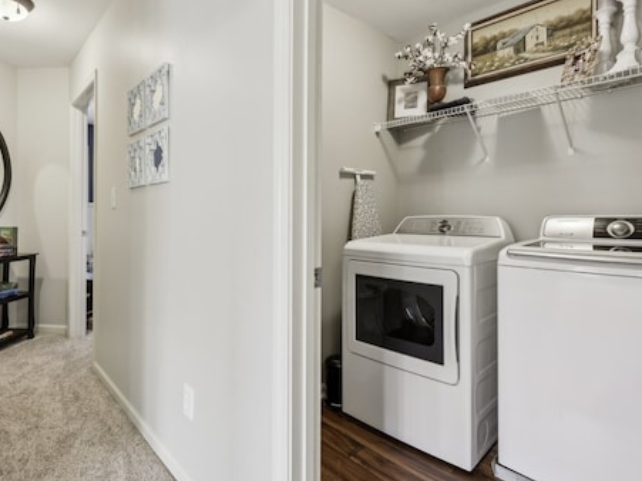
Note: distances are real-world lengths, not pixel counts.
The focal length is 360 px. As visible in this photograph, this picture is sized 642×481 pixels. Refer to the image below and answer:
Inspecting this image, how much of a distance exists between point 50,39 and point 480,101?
310cm

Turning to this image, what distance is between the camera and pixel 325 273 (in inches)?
94.1

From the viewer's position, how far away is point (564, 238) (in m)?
1.85

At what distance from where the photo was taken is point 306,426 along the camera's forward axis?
3.43 feet

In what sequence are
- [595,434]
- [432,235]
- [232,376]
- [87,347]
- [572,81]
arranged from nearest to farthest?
[232,376] → [595,434] → [572,81] → [432,235] → [87,347]

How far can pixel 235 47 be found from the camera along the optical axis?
3.78 ft

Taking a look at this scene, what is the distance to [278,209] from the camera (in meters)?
1.02

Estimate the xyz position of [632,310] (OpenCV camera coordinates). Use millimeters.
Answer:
(1059, 236, 1418)

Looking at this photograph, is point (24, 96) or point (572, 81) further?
point (24, 96)

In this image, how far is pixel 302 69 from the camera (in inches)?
38.9

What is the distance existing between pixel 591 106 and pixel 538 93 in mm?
346

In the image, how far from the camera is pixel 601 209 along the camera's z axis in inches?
80.0

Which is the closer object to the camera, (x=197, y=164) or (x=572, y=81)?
(x=197, y=164)

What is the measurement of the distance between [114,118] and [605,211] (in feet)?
9.09

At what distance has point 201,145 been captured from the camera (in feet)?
4.35

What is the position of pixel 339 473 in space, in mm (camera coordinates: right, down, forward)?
(64, 1009, 1674)

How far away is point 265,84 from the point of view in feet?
3.45

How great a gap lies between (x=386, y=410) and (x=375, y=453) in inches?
7.7

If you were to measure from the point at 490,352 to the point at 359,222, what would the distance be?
1001 mm

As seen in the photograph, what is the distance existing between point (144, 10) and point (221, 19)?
33.9 inches

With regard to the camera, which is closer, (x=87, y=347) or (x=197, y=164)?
(x=197, y=164)

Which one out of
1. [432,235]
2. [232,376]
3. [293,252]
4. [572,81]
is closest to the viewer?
[293,252]

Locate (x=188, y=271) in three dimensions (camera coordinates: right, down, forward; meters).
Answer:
(-0.54, 0.12, 1.43)
